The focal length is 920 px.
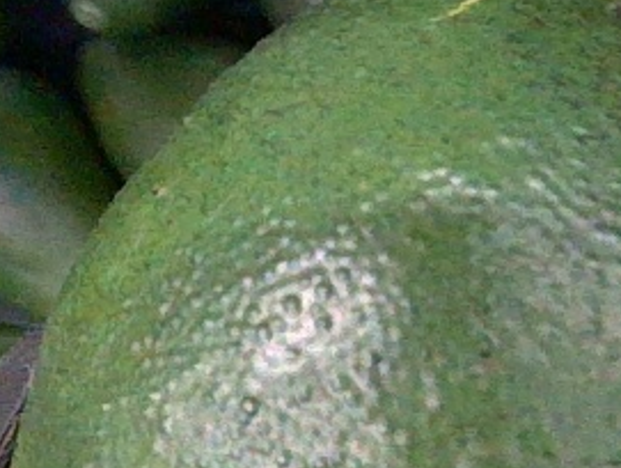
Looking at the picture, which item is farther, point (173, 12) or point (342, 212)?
point (173, 12)

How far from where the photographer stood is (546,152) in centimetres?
6.2

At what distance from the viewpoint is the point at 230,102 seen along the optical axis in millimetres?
70

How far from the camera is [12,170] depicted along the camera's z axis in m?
0.27

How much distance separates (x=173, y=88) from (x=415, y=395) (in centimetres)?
22.3

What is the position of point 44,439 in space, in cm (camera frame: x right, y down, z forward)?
(-1.9, 1.5, 6.7)

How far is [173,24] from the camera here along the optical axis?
28.2 cm

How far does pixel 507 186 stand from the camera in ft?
0.20

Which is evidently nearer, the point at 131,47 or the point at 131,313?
the point at 131,313

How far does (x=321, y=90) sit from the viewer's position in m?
0.07

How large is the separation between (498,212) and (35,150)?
23.9cm

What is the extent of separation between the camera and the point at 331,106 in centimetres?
6.5

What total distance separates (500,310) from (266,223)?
16 mm

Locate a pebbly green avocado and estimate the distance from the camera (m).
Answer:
[411,347], 0.059 m

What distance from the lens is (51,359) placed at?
70 mm

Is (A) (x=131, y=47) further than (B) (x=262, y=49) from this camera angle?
Yes

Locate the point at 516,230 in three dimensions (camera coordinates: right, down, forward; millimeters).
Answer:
(13, 0, 61)
